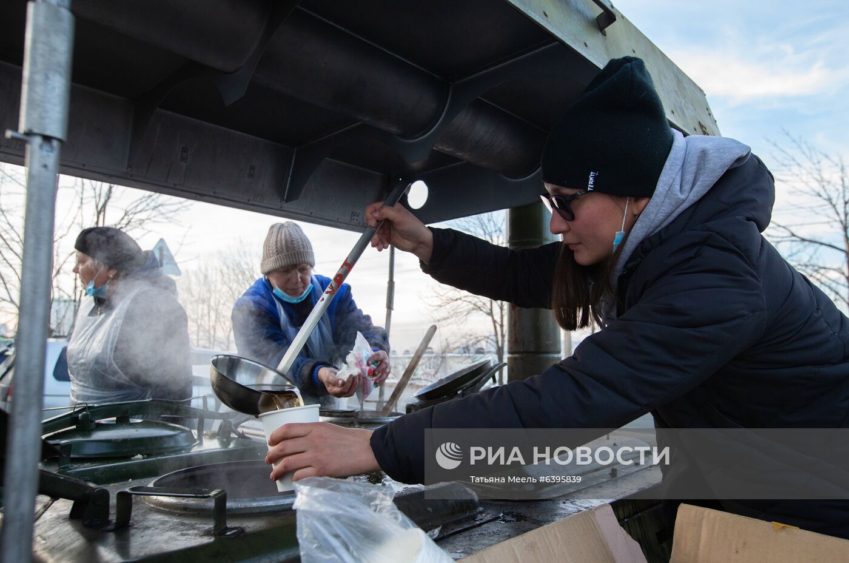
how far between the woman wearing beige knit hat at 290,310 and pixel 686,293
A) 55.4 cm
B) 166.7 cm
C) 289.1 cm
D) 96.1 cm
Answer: B
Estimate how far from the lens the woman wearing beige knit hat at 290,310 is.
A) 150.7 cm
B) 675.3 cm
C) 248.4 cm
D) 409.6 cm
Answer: C
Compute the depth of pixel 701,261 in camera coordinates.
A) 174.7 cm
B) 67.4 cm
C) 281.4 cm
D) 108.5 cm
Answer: D
